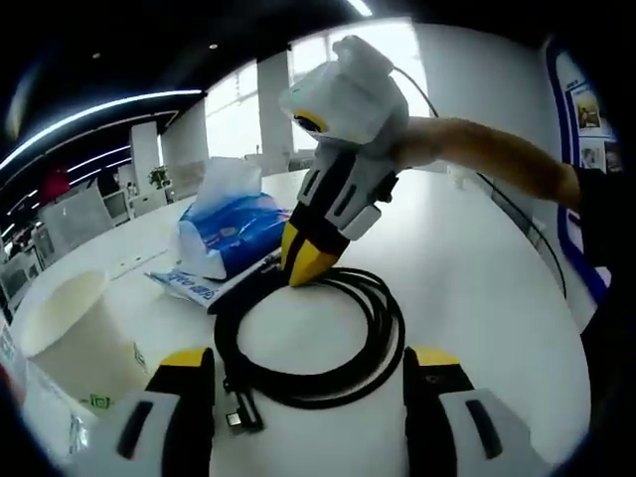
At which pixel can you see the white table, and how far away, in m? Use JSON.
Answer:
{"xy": [487, 268], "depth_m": 0.192}

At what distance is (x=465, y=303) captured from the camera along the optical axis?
149 millimetres

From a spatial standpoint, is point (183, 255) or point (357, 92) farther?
point (183, 255)

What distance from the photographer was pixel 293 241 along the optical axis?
0.190 metres

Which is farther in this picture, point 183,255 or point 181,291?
point 183,255

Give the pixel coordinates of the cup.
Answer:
(70, 338)

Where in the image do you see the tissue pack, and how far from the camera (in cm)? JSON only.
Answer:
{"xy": [234, 229], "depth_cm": 19.7}

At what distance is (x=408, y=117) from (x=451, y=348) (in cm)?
17.2

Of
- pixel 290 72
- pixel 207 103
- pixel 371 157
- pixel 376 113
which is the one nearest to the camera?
pixel 376 113

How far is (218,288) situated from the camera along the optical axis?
0.159m

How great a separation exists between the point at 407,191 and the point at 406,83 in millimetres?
1886

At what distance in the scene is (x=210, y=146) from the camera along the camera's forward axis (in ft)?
12.216

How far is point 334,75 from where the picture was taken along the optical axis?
0.088 meters

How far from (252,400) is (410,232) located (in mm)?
296

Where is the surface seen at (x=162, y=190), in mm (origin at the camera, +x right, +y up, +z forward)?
(-2161, 880, 2320)

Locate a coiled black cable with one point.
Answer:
(383, 323)

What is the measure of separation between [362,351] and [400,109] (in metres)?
0.162

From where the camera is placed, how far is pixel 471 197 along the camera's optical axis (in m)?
0.558

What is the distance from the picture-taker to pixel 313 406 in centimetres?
9.1

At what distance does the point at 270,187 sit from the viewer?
736mm

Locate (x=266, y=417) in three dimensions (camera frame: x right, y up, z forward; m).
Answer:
(-0.026, -0.088, 0.085)
